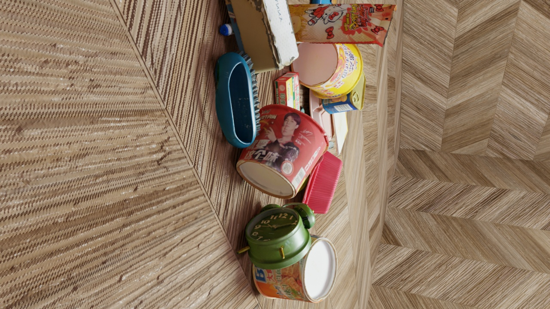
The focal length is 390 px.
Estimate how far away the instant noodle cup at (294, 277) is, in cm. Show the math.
Endpoints: (252, 268), (336, 268)
True size ≈ 16.6 cm
Size in the image = 336 - 252 = 84 px
Depth = focal length · true size / size in the image = 390 · 16.6 / 84 = 77.1 cm
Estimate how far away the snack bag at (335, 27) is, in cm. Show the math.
Endpoints: (291, 19), (391, 22)
True size ≈ 18.3 cm
Size in the image = √((391 - 291)² + (22 - 19)²) = 100 px
Depth = focal length · true size / size in the image = 390 · 18.3 / 100 = 71.4 cm
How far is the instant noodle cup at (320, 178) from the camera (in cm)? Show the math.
Endpoints: (333, 154), (314, 213)
True size ≈ 14.9 cm
Size in the image = √((333 - 314)² + (213 - 154)²) = 62 px
Depth = focal length · true size / size in the image = 390 · 14.9 / 62 = 93.7 cm
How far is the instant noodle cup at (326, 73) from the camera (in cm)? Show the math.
Endpoints: (291, 69), (362, 69)
True size ≈ 15.3 cm
Size in the image = 362 - 291 = 71 px
Depth = focal length · true size / size in the image = 390 · 15.3 / 71 = 84.0 cm
